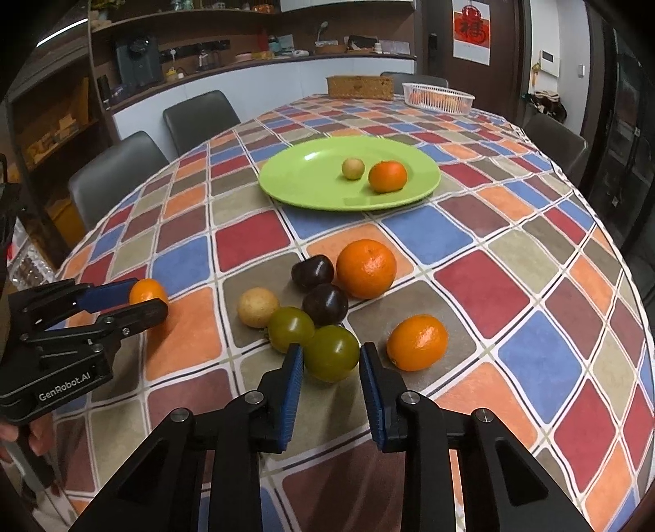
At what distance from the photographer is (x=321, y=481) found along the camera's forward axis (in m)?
0.100

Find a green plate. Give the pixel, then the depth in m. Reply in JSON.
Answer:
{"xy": [311, 179], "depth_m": 0.289}

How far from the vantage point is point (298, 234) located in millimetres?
225

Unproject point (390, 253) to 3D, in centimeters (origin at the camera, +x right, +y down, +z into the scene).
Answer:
(3.9, -1.9, 16.2)

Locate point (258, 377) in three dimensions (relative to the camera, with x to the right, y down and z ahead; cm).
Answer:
(-4.4, 5.7, 14.0)

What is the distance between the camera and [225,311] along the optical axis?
17.5 centimetres

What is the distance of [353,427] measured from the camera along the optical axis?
0.391ft

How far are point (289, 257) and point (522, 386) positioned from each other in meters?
0.202

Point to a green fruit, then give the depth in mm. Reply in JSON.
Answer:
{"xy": [331, 353], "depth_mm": 121}

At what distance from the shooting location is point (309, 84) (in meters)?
1.585

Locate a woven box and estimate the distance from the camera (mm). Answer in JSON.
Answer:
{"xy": [360, 86], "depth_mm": 740}

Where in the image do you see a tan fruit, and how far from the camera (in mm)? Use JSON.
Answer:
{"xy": [353, 167], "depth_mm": 266}

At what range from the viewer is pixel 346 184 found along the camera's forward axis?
0.274m

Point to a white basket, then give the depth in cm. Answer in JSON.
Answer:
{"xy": [437, 97], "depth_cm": 60.2}

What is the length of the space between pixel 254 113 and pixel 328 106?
856 millimetres

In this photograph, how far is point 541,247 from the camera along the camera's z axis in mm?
199

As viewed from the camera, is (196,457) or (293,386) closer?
(196,457)

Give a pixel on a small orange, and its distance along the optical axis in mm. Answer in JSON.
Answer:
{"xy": [418, 342], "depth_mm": 124}

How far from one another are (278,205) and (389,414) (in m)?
0.245

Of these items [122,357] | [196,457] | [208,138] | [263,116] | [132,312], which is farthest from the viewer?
[208,138]

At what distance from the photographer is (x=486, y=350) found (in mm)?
140

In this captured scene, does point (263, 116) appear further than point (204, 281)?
Yes

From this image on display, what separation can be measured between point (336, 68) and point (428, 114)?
1.458 metres
